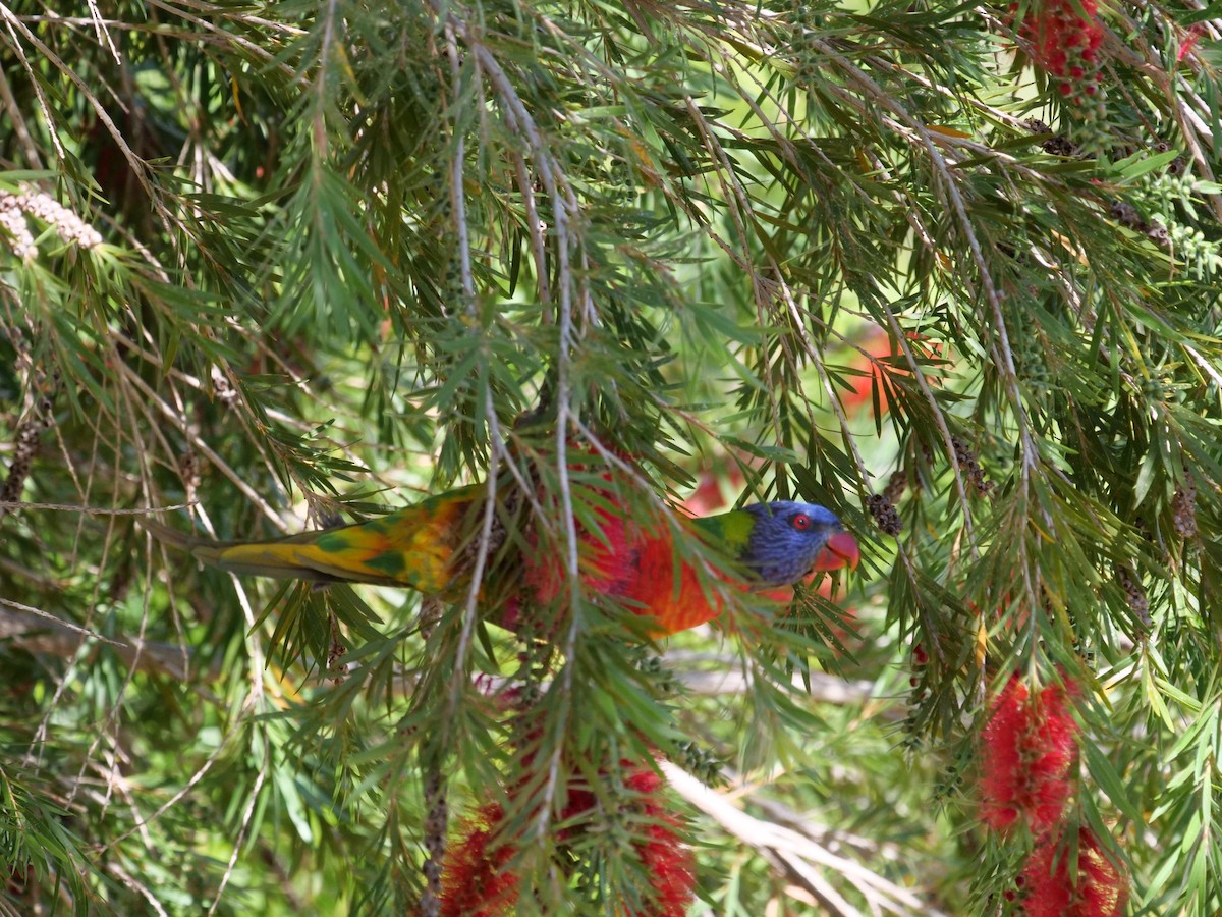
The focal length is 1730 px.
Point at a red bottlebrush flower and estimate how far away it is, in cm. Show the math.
Position in the image: (1026, 757)
Edges: (1008, 826), (1040, 691)
Size in the image = √((1040 - 1008)² + (826 - 691)²) = 139 px
Physical size ≈ 5.4 cm
Depth = focal length · physical size / size in the image = 1730 · 5.4 / 139 = 67.2 cm
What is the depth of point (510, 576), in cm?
64.6
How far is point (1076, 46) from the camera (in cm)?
72.4
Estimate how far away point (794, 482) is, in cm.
82.6
